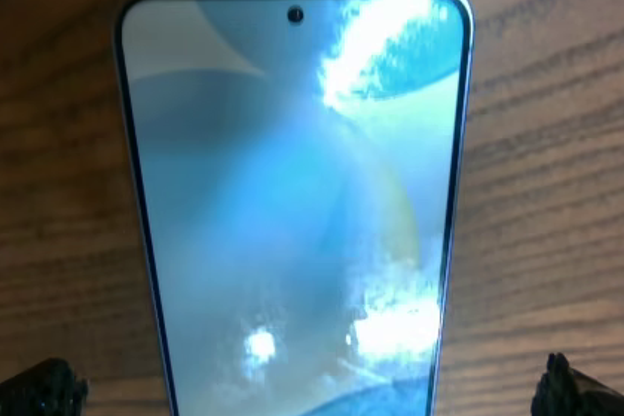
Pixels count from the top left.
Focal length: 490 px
camera range to the phone at pixel x=293, y=86:
103 mm
lateral and vertical TCP move to the phone at pixel x=293, y=86:
3 mm to the left; 52 mm up
